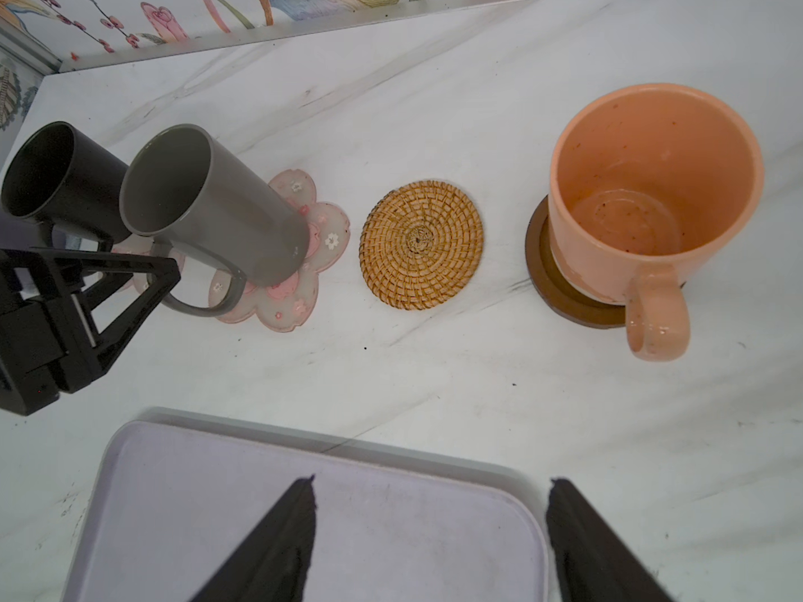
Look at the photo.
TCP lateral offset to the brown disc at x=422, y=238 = 0.009 m left
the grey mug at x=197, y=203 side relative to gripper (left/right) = Left
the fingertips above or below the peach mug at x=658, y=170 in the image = Below
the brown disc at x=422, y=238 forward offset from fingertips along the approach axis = 0.236 m
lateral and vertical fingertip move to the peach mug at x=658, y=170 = 0.137 m right / 0.048 m up
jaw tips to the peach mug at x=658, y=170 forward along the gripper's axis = 0.176 m
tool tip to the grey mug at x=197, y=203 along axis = 0.172 m
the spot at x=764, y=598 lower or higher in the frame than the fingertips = Lower
